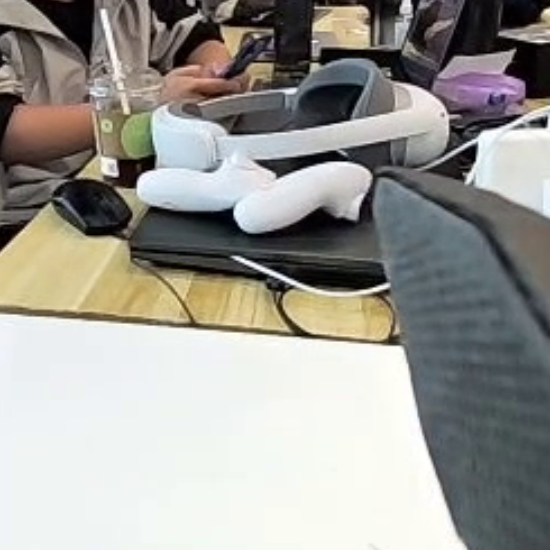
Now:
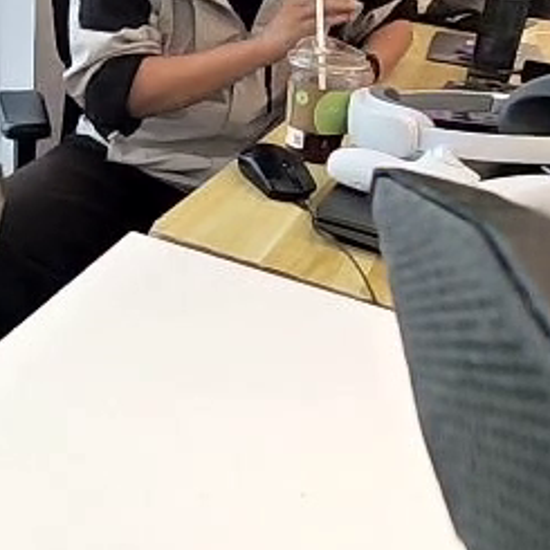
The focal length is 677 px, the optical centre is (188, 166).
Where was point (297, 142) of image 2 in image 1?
[112, 170]
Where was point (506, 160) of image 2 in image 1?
[296, 154]
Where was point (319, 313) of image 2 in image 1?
[136, 347]
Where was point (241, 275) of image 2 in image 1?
[54, 325]
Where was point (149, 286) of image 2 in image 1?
out of view
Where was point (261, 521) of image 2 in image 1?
out of view
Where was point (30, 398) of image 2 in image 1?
out of view
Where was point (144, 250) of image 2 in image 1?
out of view
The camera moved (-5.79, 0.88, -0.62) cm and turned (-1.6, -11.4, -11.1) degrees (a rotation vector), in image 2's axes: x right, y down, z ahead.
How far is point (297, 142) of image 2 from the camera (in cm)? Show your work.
Same point in image 1: (112, 170)
Lens distortion: small
Corrected for the turn = (112, 170) rotated by (1.6, 11.4, 11.1) degrees = (249, 150)
Shift in x = 249 - 297 = -48 px
Pixels from centre = 249 - 188 = 61 px
Depth = (focal length * move right - pixels from centre * move ahead) / shift = (677 * (-5.79) - 61 * (-0.62)) / (-48) = (-3919.83 - (-37.82)) / (-48) = -3882.01 / (-48) = 80.9 cm
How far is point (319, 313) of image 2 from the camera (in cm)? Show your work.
Same point in image 1: (136, 347)
Lens distortion: small
Corrected for the turn = (136, 347) rotated by (1.6, 11.4, 11.1) degrees = (238, 327)
Shift in x = 238 - 319 = -81 px
Pixels from centre = 238 - 188 = 50 px
Depth = (focal length * move right - pixels from centre * move ahead) / shift = (677 * (-5.79) - 50 * (-0.62)) / (-81) = (-3919.83 - (-31)) / (-81) = -3888.83 / (-81) = 48.0 cm
